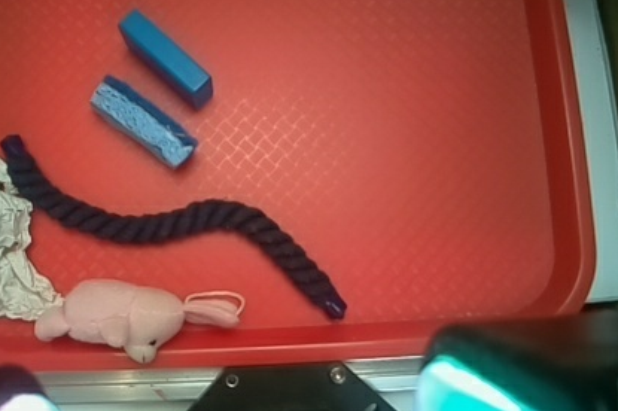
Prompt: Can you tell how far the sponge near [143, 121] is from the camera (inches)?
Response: The depth is 11.1 inches.

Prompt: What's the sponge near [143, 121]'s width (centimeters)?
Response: It's about 2.2 centimeters across.

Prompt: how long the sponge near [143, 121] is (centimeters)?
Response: I'd guess 6.8 centimeters.

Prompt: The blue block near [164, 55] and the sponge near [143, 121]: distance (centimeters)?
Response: Roughly 4.0 centimeters in a straight line.

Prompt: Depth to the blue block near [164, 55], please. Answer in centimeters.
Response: Close to 28.2 centimeters.

